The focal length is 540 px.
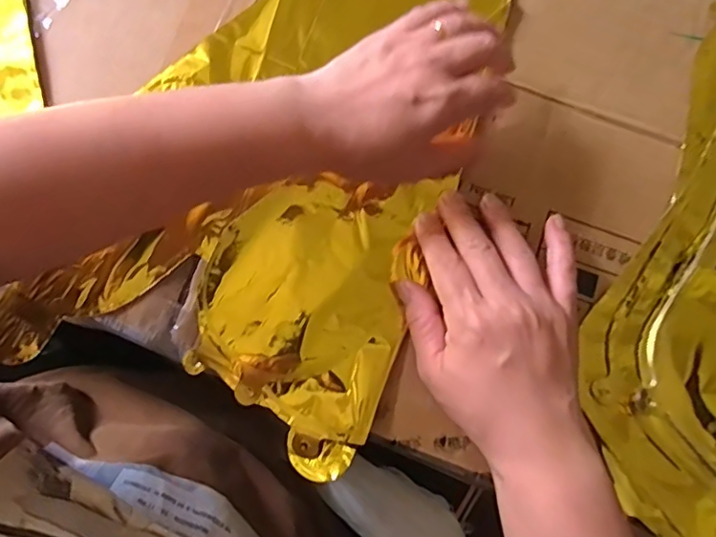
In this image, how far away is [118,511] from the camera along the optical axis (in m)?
0.26

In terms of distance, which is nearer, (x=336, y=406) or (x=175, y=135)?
(x=175, y=135)

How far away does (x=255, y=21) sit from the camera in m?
0.35

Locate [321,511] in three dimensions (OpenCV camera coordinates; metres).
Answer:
(-0.034, 0.201, 0.485)

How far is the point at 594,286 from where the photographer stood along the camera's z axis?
0.38 metres

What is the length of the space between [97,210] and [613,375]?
0.32 meters

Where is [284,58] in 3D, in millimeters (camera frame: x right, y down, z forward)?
(-51, -144, 355)

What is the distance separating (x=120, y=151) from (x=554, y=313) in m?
0.24

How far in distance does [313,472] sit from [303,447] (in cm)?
1.4

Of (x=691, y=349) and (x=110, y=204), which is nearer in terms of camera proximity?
(x=110, y=204)

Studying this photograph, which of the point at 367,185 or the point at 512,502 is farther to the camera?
the point at 367,185

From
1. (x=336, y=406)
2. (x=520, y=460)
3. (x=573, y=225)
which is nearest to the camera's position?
(x=520, y=460)

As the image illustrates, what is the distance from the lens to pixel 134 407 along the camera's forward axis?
442mm

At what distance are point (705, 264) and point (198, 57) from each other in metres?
0.35

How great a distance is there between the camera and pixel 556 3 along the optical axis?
38.9 cm

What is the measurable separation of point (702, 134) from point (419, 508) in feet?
1.28

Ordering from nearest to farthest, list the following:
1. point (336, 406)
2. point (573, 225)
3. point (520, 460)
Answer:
point (520, 460) → point (336, 406) → point (573, 225)

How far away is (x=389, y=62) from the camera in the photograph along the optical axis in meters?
0.29

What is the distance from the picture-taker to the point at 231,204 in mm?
340

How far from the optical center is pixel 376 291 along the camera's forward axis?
0.35 m

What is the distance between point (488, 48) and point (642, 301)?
193mm

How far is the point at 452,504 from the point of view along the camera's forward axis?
1.844 feet

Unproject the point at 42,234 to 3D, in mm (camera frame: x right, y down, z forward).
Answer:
(-142, -15, 228)
